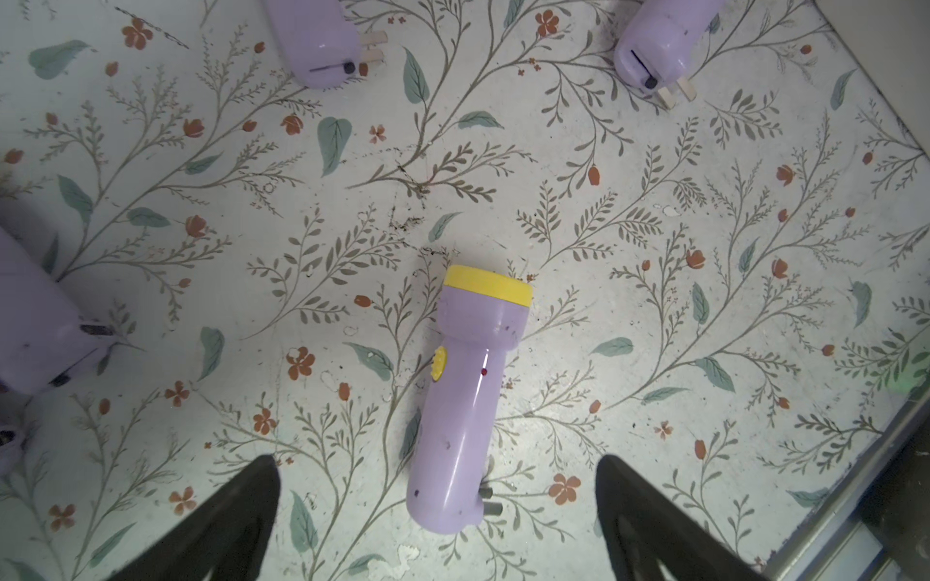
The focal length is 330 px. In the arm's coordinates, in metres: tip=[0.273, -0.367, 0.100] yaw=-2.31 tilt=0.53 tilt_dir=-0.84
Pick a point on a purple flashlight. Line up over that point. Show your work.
Purple flashlight: at (465, 397)
Where the gripper would land: (436, 406)
Offset right in the image ≈ 0.014 m
Offset up in the image ≈ 0.004 m
Image right, in the arm's axes = (cos(yaw), sin(yaw)) = (cos(-2.31), sin(-2.31)) = (-0.674, -0.739)
Image up, in the arm's axes = (-sin(yaw), cos(yaw)) = (0.739, -0.674)
Move = offset right × image right + offset up × image up = 0.014 × (-0.674, -0.739) + 0.004 × (0.739, -0.674) = (-0.006, -0.013) m
Goal = tip + move = (0.273, -0.367) + (-0.006, -0.013) = (0.267, -0.380) m
Length of the move = √((-0.006)² + (-0.013)²) = 0.014 m
Already lined up (within 0.02 m)? 0.014 < 0.02, so yes
